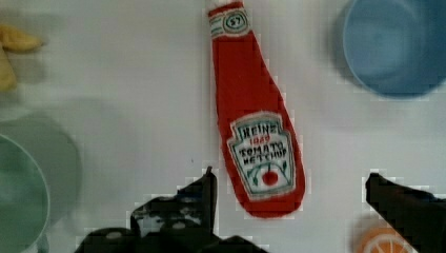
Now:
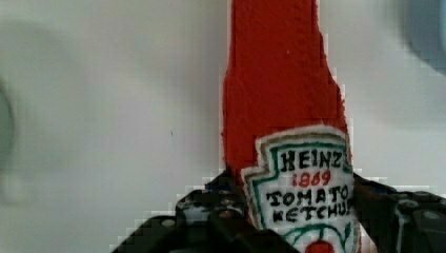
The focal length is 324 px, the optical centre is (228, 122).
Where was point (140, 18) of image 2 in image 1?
[159, 47]
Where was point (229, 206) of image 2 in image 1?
on the gripper
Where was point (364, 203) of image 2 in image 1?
on the gripper
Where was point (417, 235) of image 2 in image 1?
on the gripper
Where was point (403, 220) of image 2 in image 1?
on the gripper
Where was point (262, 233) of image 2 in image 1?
on the gripper
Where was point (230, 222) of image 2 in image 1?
on the gripper
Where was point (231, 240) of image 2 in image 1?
on the gripper
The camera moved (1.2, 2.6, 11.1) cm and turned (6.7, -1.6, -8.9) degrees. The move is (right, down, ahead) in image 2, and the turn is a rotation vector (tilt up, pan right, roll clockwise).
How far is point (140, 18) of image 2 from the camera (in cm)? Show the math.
Match in image 1: (159, 47)
Lens distortion: small
Corrected for the turn = (159, 47) rotated by (-6.7, 1.6, 8.9) degrees = (179, 77)
Parallax in y = 77 - 18 = 59 px
Pixels from centre = 77 - 122 = -45 px
Depth = (focal length * move down - pixels from centre * move ahead) / parallax = (324 * 2.6 - (-45) * 11.1) / 59 = (842.4 - (-499.5)) / 59 = 1341.9 / 59 = 22.7 cm
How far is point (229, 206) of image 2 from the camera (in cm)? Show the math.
Match in image 1: it moves with the camera, so can't triangulate
Estimated depth ~ 11.7 cm
